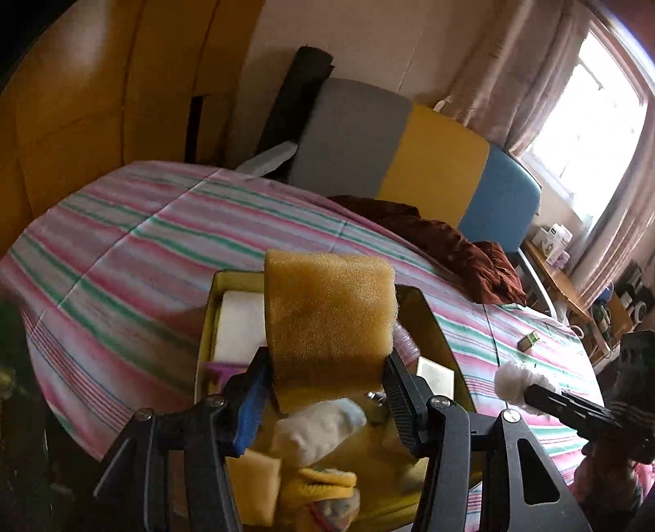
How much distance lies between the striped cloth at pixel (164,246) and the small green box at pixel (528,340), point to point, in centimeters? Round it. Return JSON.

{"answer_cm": 73}

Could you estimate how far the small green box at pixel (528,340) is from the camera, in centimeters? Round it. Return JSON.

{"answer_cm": 41}

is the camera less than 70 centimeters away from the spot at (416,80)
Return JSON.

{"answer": false}

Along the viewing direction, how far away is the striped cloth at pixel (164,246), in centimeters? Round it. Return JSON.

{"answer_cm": 33}

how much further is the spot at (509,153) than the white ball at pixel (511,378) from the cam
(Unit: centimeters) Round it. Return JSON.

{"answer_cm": 68}

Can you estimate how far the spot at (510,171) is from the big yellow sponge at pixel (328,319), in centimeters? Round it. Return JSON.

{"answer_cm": 121}

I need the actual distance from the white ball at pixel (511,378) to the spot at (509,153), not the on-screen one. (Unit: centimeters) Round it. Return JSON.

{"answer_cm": 122}

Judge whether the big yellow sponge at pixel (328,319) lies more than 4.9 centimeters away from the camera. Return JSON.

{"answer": true}

